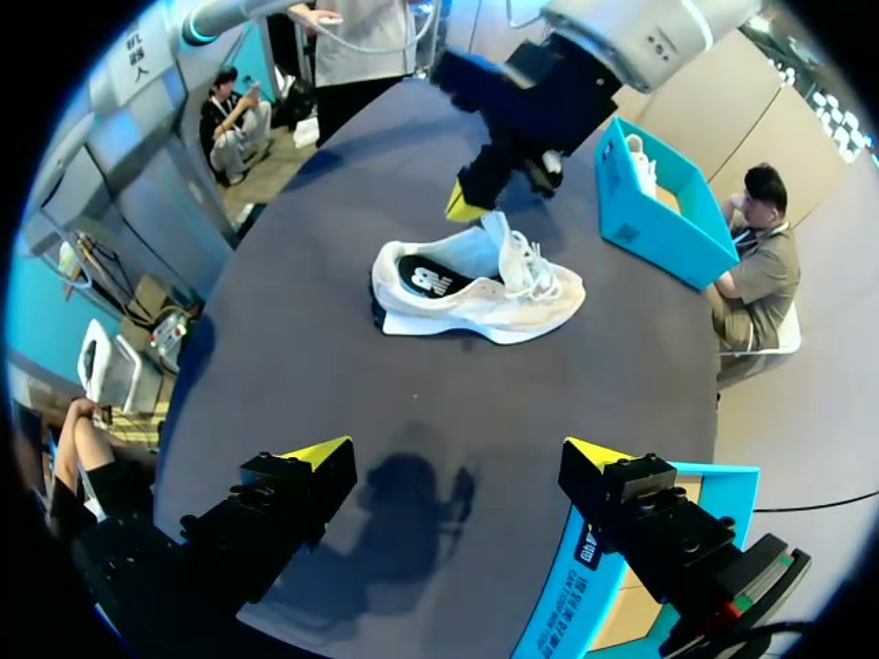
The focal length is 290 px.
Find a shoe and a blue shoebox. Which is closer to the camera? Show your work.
Shoe: pixel (484, 280), depth ≈ 29.0 cm
Blue shoebox: pixel (688, 243), depth ≈ 40.7 cm
Depths: 29.0 < 40.7
Answer: shoe
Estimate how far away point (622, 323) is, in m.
0.434
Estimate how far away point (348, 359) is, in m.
0.361
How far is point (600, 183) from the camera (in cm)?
54.1
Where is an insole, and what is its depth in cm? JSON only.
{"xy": [426, 278], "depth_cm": 32.7}
